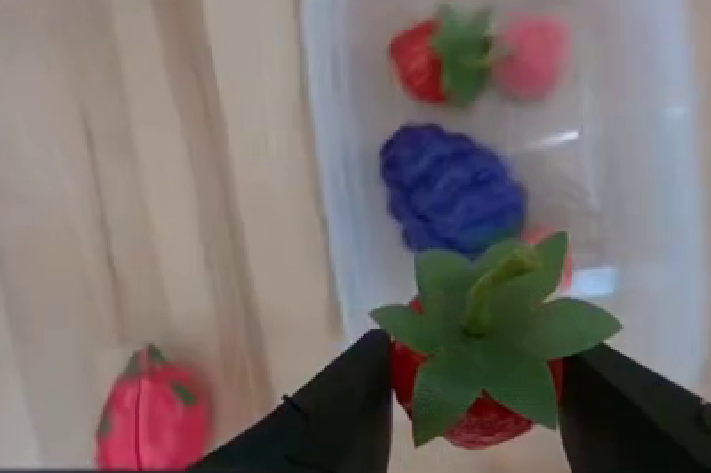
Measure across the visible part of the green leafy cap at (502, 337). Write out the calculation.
Physical span ~ 3.4 cm
Opposite edges: (412, 349), (618, 322)
Span in the image = sqrt((618 - 412)**2 + (349 - 322)**2) = 208 px
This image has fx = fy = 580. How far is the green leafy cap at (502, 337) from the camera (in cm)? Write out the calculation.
Distance from the camera = focal length * physical span / span in the image = 580 * 3.4 / 208 = 9.5 cm
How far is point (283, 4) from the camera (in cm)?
25.0
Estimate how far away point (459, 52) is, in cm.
21.3
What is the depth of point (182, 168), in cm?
26.8
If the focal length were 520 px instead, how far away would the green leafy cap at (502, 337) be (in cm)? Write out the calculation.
Distance from the camera = focal length * physical span / span in the image = 520 * 3.4 / 208 = 8.5 cm
